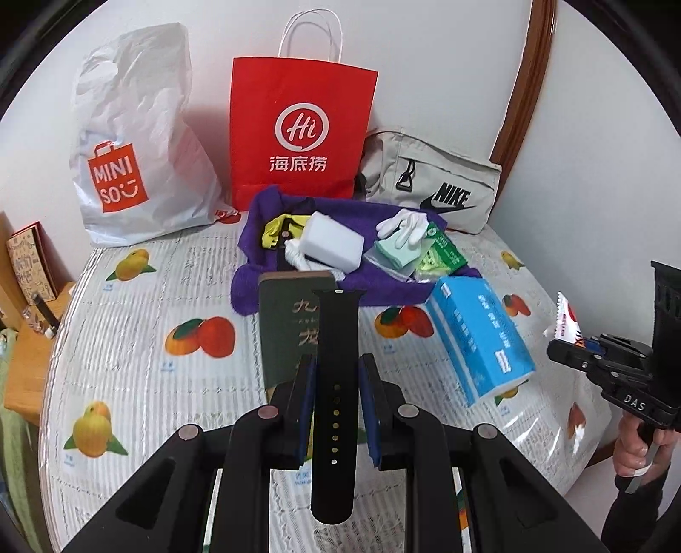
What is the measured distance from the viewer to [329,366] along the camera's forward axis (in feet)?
0.397

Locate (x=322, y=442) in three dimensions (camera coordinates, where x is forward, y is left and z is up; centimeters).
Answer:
(10.6, 0.6, -6.7)

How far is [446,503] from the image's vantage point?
1.66 inches

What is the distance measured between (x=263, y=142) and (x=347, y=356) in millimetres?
372

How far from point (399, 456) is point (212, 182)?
1.429 ft

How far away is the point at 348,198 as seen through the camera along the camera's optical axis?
0.478 metres

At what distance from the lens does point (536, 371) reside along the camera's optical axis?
30.3 cm

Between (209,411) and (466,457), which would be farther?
(209,411)

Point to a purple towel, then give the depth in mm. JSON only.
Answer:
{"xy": [246, 292], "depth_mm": 273}

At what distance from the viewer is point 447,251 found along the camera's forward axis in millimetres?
415

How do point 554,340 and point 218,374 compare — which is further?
point 218,374

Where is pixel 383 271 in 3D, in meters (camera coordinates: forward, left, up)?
(0.376, -0.069, 0.035)

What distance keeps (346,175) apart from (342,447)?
440 mm

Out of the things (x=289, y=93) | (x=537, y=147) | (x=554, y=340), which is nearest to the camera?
(x=554, y=340)

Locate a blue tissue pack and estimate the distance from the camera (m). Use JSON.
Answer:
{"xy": [476, 335], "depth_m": 0.258}

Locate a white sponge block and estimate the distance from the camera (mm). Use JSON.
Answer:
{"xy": [333, 246], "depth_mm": 327}

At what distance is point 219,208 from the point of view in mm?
406

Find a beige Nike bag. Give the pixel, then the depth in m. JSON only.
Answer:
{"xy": [430, 182], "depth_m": 0.449}

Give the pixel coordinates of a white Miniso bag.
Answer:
(128,143)

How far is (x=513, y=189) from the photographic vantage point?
0.616 metres

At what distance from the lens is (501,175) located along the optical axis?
0.627 m

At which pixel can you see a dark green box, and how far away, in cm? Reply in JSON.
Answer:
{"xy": [289, 331], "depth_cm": 21.4}

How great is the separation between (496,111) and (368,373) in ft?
2.681
